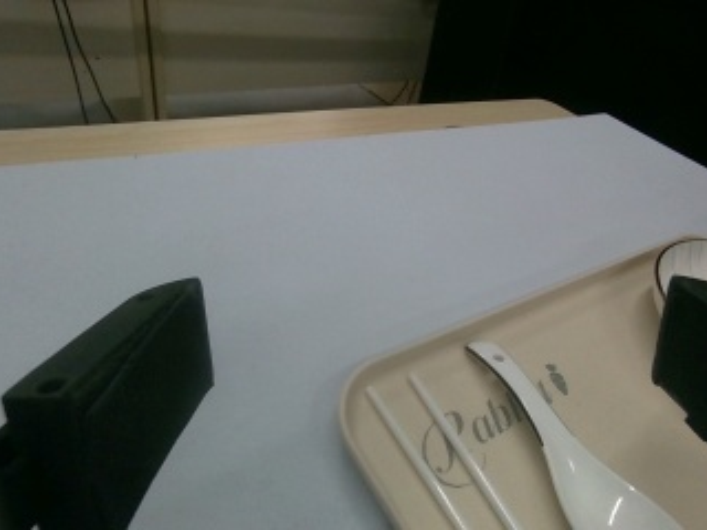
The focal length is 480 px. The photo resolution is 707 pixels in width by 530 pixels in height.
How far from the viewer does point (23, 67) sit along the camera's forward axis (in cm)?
121.1

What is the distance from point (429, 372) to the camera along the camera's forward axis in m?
0.241

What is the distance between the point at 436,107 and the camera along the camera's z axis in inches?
23.79

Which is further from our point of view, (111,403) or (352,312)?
(352,312)

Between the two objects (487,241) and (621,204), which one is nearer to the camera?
(487,241)

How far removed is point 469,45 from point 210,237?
1.352 metres

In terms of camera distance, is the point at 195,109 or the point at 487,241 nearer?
the point at 487,241

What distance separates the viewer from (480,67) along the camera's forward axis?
1450 mm

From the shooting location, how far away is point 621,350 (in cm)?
27.8

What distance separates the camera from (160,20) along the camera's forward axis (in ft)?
4.354

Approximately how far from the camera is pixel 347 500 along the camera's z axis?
0.622 feet

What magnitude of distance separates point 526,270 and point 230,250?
0.199 meters

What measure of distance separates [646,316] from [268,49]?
1.493m

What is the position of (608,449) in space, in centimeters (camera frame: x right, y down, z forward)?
(12.3, 8.9, 22.3)

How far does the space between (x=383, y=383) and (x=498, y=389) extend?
0.060m

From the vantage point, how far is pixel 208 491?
18.6cm

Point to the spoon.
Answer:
(566,464)

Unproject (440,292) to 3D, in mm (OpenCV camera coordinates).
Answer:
(55, 17, 296)
